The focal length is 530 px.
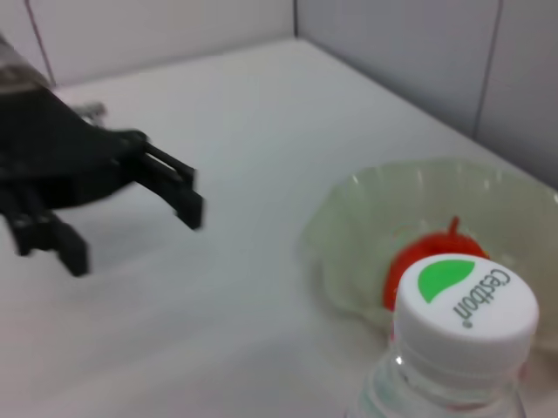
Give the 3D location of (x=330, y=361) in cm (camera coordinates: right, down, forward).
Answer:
(3.3, 11.0, 38.3)

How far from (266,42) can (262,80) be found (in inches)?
5.96

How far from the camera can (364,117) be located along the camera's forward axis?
67.7cm

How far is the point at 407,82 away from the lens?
2.380ft

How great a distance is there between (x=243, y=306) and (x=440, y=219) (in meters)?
0.196

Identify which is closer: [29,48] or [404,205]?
[404,205]

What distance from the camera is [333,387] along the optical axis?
36.6 centimetres

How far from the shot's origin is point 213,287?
44.6 cm

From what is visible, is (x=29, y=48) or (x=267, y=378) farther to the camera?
(x=29, y=48)

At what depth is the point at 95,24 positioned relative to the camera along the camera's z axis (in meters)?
0.745

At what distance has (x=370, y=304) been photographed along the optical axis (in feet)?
1.373

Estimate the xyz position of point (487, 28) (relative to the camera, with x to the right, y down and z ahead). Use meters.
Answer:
(0.222, -0.199, 0.582)

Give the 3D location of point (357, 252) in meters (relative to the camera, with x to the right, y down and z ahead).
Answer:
(0.062, 0.036, 0.452)

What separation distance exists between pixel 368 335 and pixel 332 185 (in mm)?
200

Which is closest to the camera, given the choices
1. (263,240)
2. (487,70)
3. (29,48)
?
(263,240)

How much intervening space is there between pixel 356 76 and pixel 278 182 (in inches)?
11.47

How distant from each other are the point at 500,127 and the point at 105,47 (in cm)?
54.9

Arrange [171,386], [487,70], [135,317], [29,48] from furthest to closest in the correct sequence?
[29,48]
[487,70]
[135,317]
[171,386]

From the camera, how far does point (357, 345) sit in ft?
1.294

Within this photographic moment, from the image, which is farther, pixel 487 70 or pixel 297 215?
pixel 487 70

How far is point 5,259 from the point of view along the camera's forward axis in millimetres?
482

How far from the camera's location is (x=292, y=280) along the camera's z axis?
0.451 m

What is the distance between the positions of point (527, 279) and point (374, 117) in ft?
1.021
